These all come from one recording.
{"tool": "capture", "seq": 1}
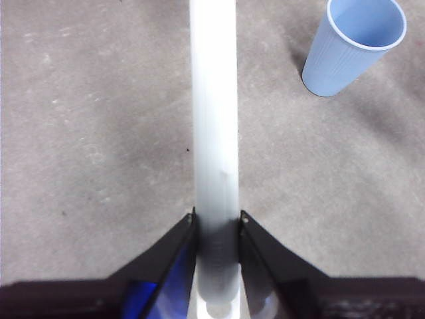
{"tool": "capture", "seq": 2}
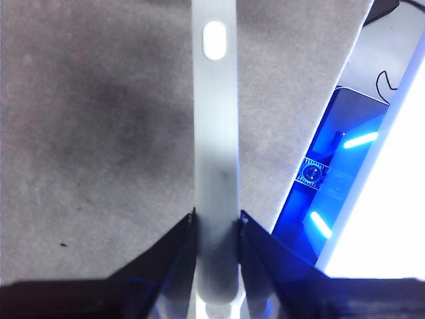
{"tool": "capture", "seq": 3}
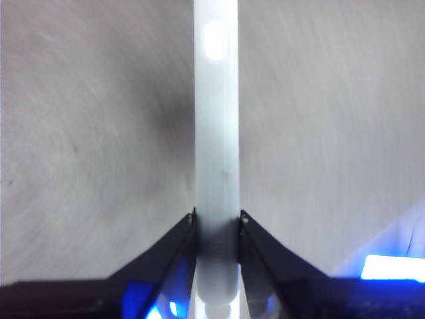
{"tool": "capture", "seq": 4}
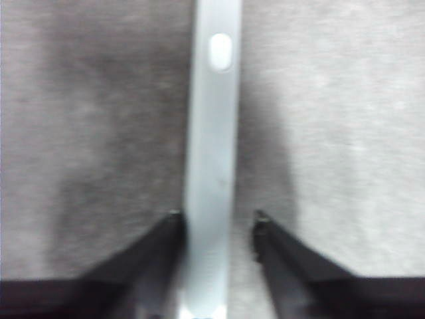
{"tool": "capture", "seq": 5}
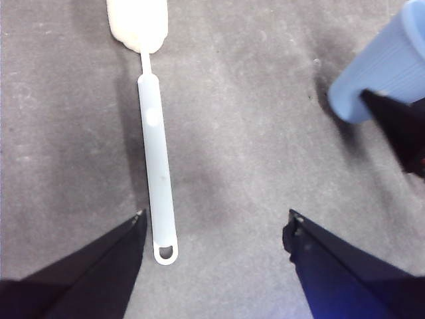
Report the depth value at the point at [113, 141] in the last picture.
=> Maybe 26.6 cm.
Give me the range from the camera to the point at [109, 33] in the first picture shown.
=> The depth is 40.1 cm.
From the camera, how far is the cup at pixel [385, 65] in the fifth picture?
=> It's roughly 26.8 cm from the lens.
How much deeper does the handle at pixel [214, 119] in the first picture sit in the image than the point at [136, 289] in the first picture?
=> 5.2 cm more distance.
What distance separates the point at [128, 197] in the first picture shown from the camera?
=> 32.7 cm or so.
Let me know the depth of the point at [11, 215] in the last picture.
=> 22.3 cm or so.
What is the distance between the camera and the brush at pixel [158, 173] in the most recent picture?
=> About 25.4 cm from the camera.
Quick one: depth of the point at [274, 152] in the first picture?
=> Estimated at 36.2 cm.
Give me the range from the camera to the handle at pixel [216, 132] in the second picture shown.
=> The camera is 11.6 cm from the handle at pixel [216, 132] in the second picture shown.
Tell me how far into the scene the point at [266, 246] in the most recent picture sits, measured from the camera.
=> The depth is 27.9 cm.
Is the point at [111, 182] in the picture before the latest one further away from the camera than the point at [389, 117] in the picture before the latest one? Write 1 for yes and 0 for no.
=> 0
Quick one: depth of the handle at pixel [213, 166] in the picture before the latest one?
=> Roughly 11.7 cm from the viewpoint.
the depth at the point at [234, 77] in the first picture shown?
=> Roughly 11.7 cm.
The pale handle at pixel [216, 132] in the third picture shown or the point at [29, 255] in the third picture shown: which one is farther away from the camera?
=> It's the point at [29, 255] in the third picture shown.
